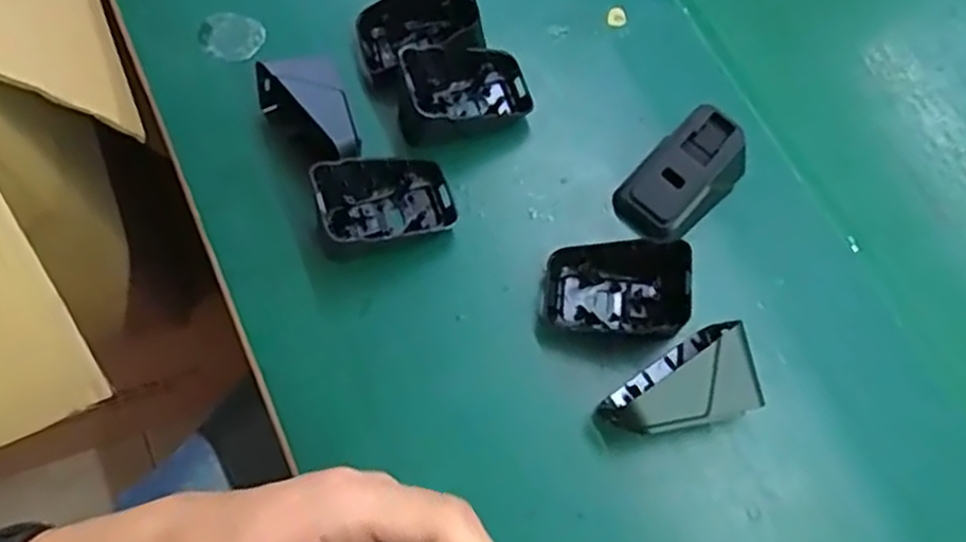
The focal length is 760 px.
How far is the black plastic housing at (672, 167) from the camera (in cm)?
38.2
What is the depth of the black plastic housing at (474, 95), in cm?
39.9
